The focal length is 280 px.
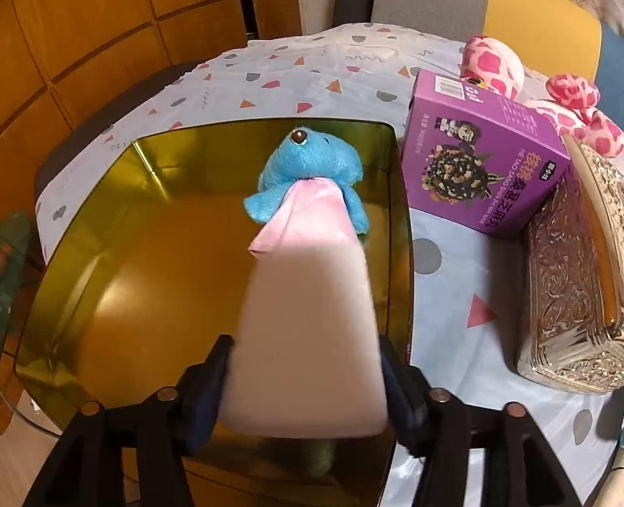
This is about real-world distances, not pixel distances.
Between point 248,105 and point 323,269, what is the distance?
1.091 ft

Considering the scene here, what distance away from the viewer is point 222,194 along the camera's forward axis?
253 millimetres

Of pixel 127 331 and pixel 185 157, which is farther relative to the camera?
pixel 185 157

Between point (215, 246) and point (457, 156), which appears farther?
point (215, 246)

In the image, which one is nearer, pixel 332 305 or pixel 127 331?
pixel 332 305

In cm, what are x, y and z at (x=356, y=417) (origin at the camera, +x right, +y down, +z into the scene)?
(1.5, 5.2, 7.6)

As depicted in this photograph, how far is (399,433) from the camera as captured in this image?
0.229ft

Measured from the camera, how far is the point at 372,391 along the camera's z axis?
0.268 feet

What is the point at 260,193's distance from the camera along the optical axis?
0.631ft

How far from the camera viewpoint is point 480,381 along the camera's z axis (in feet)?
0.47

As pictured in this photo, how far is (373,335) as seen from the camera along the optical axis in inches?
3.81

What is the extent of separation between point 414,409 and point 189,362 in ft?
0.50

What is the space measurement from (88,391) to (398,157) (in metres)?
0.30

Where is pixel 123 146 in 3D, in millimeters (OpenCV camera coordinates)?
(-301, -178, 348)

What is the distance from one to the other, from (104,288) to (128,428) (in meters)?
0.20

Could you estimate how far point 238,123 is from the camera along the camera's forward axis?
0.23 m

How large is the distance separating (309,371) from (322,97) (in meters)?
0.35

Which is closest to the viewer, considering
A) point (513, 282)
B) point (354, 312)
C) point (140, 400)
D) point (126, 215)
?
point (354, 312)

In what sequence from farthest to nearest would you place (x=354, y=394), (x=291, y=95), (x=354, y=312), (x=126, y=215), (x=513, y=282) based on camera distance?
(x=291, y=95)
(x=126, y=215)
(x=513, y=282)
(x=354, y=312)
(x=354, y=394)

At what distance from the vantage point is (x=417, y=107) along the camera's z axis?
0.483 ft

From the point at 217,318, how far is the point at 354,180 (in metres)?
0.14

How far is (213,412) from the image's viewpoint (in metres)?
0.07

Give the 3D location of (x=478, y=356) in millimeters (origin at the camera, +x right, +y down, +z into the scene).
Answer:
(113, 68, 153)
